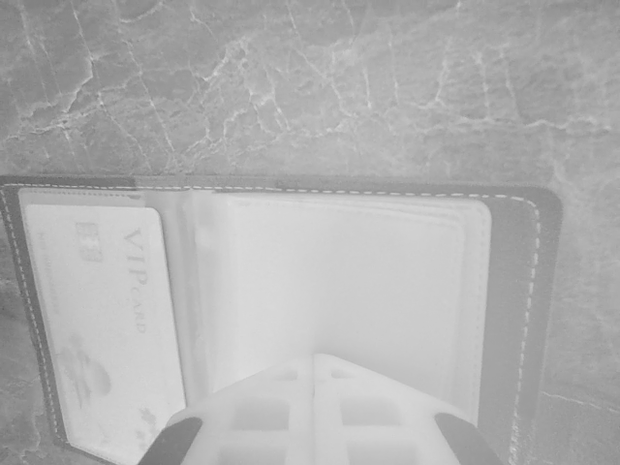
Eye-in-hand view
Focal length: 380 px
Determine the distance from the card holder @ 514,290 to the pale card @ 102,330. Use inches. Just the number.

4.7

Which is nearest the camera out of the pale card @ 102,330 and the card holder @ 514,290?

card holder

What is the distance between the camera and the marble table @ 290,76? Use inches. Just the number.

3.3

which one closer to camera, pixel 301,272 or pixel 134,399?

pixel 301,272

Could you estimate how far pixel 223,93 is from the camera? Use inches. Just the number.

3.6

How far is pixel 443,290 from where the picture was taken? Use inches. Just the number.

3.1

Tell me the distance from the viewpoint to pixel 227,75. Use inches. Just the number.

3.6

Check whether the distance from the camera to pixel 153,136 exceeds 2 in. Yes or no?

Yes.

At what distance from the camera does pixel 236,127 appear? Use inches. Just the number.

3.7

